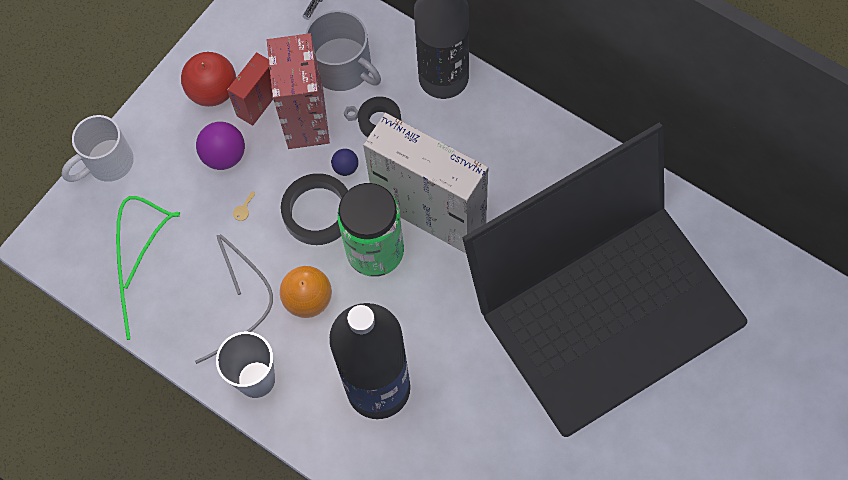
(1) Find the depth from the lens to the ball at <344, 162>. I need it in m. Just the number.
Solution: 1.82
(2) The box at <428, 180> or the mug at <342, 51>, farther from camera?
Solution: mug
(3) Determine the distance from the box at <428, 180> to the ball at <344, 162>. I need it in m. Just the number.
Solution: 0.22
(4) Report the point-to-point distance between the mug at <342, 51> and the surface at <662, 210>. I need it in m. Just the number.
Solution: 0.54
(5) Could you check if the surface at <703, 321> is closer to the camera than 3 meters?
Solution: Yep.
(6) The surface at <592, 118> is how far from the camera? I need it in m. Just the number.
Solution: 2.08
